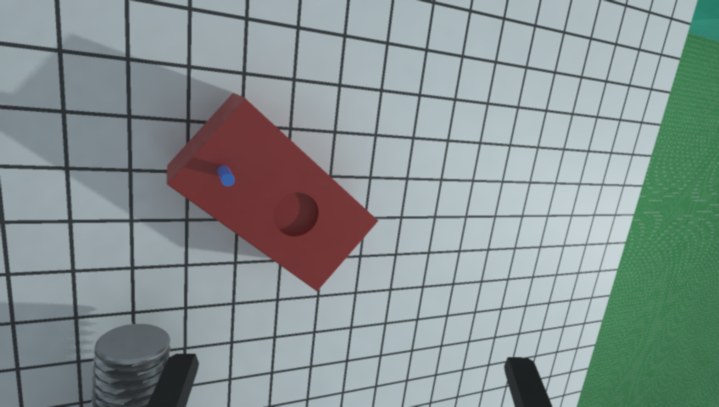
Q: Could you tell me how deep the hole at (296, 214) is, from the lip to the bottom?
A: 0.004 metres
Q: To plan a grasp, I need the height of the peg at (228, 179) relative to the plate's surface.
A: 0.013 metres
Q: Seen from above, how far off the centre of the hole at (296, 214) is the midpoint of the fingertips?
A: 0.027 metres
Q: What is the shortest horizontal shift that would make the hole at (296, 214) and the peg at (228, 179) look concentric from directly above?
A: 0.032 metres
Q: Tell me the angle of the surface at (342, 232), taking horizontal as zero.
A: 0°
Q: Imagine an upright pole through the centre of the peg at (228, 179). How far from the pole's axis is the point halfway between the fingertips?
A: 0.053 metres
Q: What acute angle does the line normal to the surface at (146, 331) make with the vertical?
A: 90°
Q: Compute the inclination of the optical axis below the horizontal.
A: 61°
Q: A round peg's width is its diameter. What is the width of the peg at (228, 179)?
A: 0.004 metres
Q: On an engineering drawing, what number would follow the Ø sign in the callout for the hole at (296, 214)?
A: 0.018 metres
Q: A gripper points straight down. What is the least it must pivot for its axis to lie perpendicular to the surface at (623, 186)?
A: 0°
